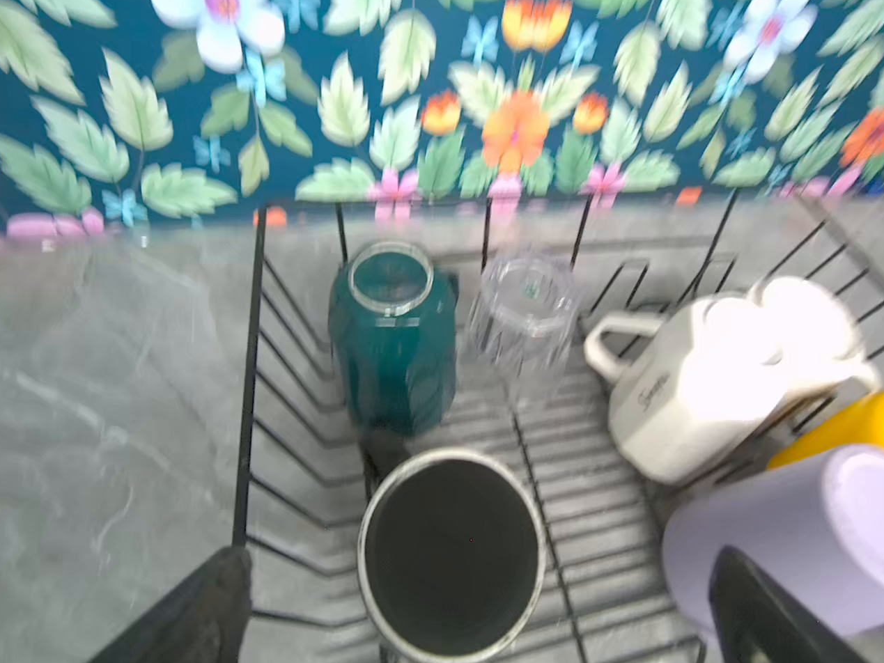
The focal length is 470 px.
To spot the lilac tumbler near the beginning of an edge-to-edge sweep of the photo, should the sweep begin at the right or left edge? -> Right
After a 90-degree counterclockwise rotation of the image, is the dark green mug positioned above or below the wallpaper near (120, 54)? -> Above
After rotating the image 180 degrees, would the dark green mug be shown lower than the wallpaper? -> No
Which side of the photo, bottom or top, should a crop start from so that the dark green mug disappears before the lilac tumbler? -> Top
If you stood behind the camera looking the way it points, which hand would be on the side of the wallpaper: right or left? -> Left
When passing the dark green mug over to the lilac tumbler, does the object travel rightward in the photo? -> Yes
